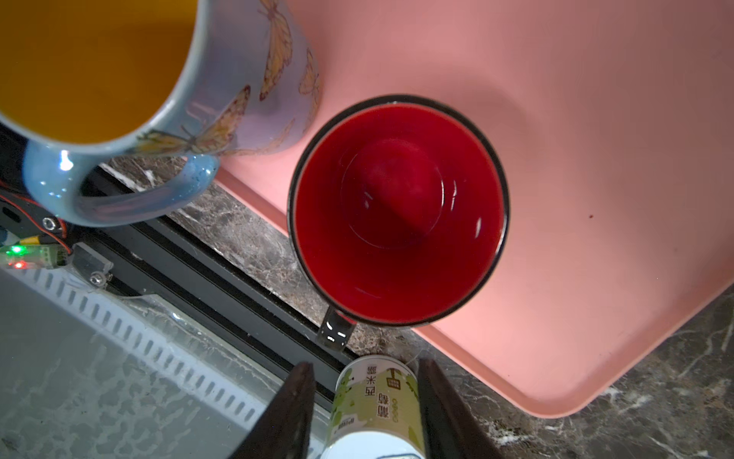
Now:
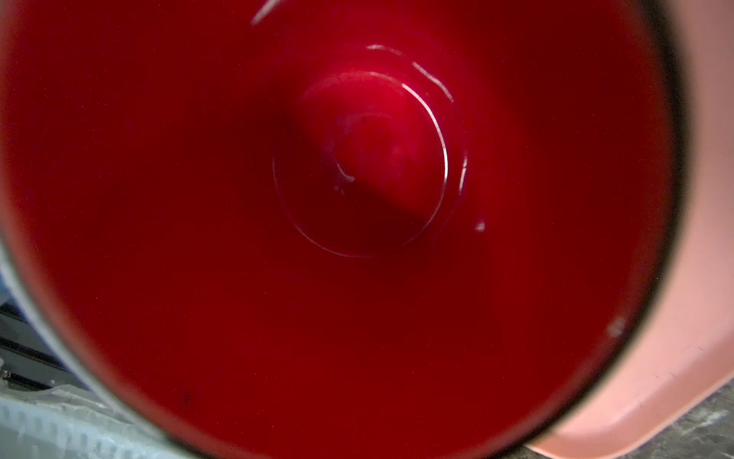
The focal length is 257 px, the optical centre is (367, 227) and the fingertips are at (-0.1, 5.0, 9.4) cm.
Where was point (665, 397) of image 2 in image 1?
[604, 370]
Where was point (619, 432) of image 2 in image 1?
[572, 397]
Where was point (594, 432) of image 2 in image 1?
[554, 396]
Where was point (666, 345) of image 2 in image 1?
[607, 329]
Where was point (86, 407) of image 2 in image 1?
[165, 315]
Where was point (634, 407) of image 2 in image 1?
[583, 378]
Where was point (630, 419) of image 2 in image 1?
[580, 387]
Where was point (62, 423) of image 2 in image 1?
[137, 326]
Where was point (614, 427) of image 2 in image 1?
[569, 393]
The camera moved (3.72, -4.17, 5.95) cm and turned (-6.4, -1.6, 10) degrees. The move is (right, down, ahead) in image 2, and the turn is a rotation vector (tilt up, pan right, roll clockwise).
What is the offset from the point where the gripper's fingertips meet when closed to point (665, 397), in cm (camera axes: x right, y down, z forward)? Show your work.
Match in image 1: (604, 370)
Lens distortion: small
Without the rotation = (604, 370) rotated by (6.4, 1.6, -10) degrees = (625, 296)
Disparity in y = 296 - 397 = -101 px
Pixels from centre = 296 - 227 = 69 px
Depth = (focal length * move down - pixels from centre * move ahead) / disparity = (257 * (-4.17) - 69 * 5.95) / (-101) = (-1071.69 - 410.55) / (-101) = -1482.24 / (-101) = 14.7 cm
Right of the camera ~ 17.1 cm
Down from the camera ~ 9.1 cm
Offset = (right, down, depth) - fingertips = (17.1, 9.1, 14.7) - (-0.1, 5.0, 9.4) = (17.2, 4.1, 5.3) cm
Between the fingers? no
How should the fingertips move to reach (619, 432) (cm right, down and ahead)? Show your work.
Match in image 1: (572, 397)
Lens distortion: small
Without the rotation = (572, 397) rotated by (6.4, 1.6, -10) degrees = (595, 326)
Disparity in y = 326 - 432 = -106 px
Pixels from centre = 326 - 227 = 99 px
Depth = (focal length * move down - pixels from centre * move ahead) / disparity = (257 * (-4.17) - 99 * 5.95) / (-106) = (-1071.69 - 589.05) / (-106) = -1660.74 / (-106) = 15.7 cm
Right of the camera ~ 15.4 cm
Down from the camera ~ 11.8 cm
Offset = (right, down, depth) - fingertips = (15.4, 11.8, 15.7) - (-0.1, 5.0, 9.4) = (15.5, 6.8, 6.3) cm
Between the fingers? no
